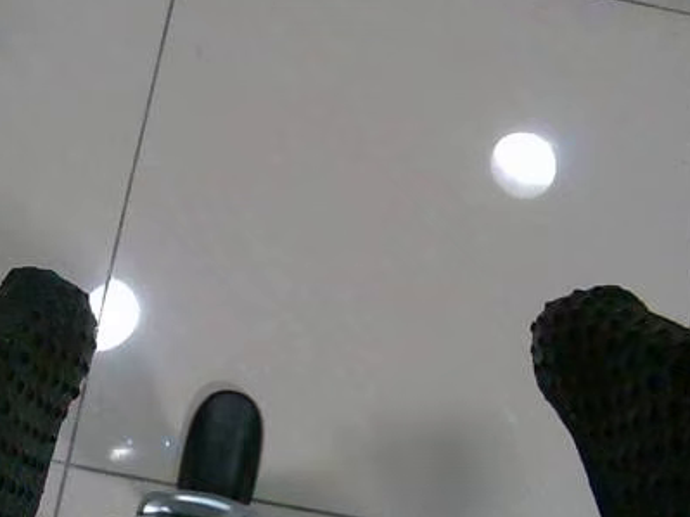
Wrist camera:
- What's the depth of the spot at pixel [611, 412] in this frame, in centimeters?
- 8.7 centimeters
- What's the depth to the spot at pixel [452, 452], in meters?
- 0.619 meters
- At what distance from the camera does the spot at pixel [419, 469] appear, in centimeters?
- 61.3 centimeters
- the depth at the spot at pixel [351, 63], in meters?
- 0.643 meters
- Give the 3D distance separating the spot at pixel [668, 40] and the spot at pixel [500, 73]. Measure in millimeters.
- 180 millimeters
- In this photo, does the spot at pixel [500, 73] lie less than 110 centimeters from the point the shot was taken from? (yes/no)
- yes
